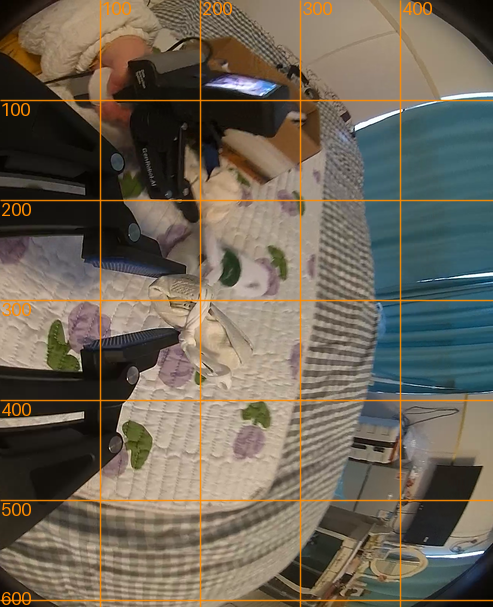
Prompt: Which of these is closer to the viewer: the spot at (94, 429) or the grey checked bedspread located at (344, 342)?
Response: spot at (94, 429)

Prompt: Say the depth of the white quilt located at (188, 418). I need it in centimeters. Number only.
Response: 20.4

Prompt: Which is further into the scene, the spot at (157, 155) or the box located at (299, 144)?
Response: box located at (299, 144)

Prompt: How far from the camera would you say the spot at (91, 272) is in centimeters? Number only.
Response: 17.0

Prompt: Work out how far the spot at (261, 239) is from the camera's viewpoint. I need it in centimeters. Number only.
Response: 28.8

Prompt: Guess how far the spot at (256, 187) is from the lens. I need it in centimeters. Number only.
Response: 30.8

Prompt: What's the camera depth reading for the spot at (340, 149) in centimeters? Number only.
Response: 59.7

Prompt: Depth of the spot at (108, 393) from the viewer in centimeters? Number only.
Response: 6.4

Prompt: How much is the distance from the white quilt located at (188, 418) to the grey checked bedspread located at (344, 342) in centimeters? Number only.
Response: 28.7

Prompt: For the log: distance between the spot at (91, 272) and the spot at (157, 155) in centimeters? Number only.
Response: 11.0

